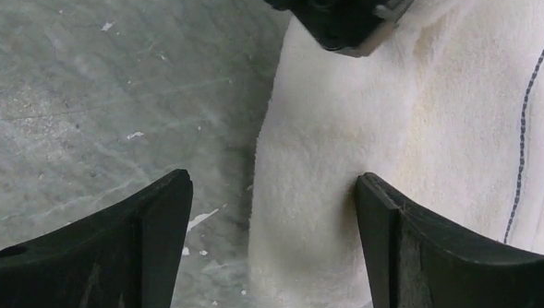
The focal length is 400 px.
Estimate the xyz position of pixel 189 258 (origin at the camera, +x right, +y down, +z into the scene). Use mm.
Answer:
(-39, 49, 193)

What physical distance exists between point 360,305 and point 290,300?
3.1cm

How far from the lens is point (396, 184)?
175mm

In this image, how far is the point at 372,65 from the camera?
153mm

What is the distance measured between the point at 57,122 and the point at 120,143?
0.088 ft

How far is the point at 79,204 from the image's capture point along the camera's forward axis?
0.596ft

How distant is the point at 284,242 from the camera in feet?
0.531

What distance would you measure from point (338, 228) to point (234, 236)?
0.185 ft

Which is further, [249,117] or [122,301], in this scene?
[249,117]

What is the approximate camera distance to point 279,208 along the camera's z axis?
6.24 inches

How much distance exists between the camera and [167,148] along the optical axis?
181 mm

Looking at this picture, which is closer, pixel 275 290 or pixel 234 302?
pixel 275 290

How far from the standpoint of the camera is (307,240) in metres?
0.160

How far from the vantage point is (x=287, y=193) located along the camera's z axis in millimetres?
157

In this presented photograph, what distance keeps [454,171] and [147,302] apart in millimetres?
141

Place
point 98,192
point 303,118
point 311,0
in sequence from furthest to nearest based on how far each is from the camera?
point 98,192 → point 303,118 → point 311,0

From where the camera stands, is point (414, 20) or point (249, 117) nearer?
point (414, 20)

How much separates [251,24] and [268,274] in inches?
4.22

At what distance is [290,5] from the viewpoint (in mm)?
84

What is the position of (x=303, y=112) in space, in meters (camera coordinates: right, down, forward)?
(0.012, -0.016, 0.152)

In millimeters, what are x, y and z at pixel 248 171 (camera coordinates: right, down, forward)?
(-11, 8, 188)

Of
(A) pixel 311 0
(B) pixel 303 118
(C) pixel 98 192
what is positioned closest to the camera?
(A) pixel 311 0

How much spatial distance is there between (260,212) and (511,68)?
12.7 centimetres
